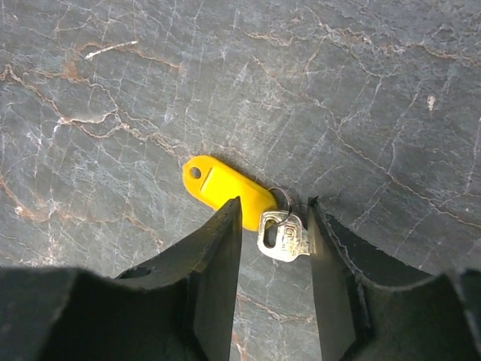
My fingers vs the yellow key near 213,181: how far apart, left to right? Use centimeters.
left 2.8
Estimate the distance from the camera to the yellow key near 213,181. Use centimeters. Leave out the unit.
16.3
